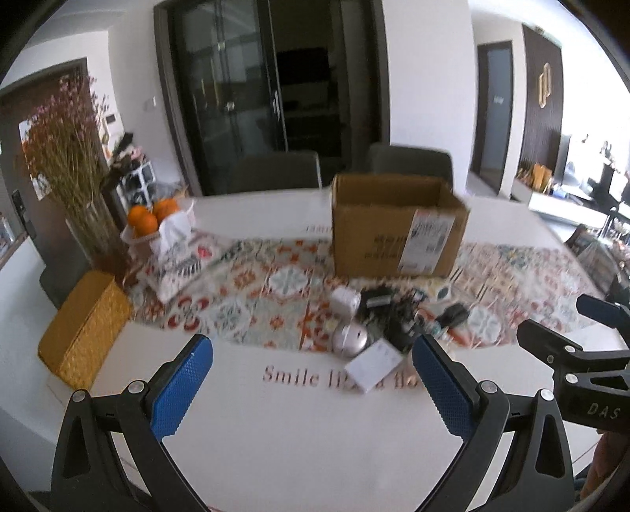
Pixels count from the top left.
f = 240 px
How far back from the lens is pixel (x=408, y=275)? The depth is 44.3 centimeters.
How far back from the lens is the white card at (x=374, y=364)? The depth is 30.8 centimeters.
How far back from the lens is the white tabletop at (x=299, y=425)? The depth is 26.7 centimeters.
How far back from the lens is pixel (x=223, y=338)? The depth is 38.1 centimeters.
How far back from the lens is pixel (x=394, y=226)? The depth is 37.4 centimeters.
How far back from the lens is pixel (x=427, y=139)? The depth is 129.7 centimeters.
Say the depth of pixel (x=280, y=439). That's 25.3 centimeters.
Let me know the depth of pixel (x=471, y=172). It's about 299.1 centimeters away.
